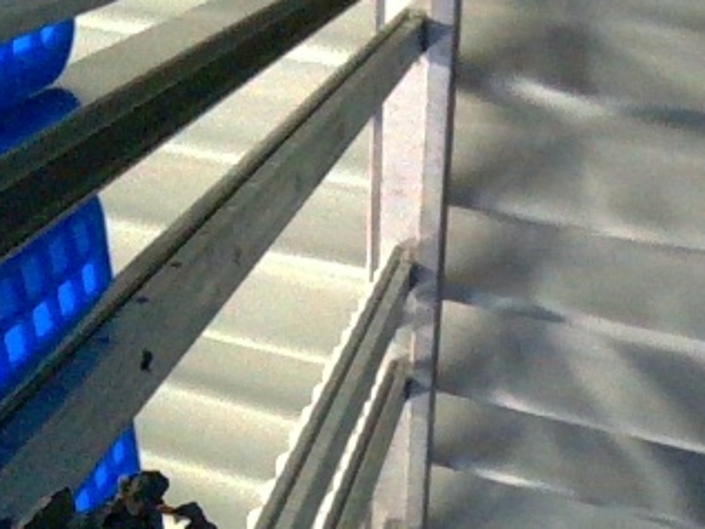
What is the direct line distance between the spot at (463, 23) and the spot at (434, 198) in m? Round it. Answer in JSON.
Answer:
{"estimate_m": 0.20}
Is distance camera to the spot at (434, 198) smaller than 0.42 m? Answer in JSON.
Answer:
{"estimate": false}
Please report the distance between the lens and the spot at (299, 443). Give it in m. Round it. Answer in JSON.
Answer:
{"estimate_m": 0.80}
